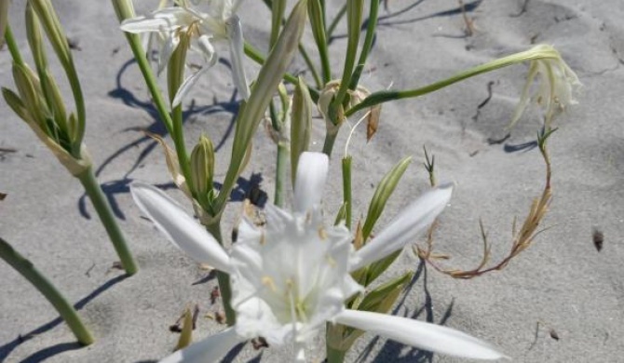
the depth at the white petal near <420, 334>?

I'd estimate 31.1 cm.

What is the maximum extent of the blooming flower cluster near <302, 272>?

Around 13.1 cm long.

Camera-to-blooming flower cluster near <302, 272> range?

Somewhere near 32.5 cm.

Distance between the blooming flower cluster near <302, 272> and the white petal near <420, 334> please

I get 4.5 cm.

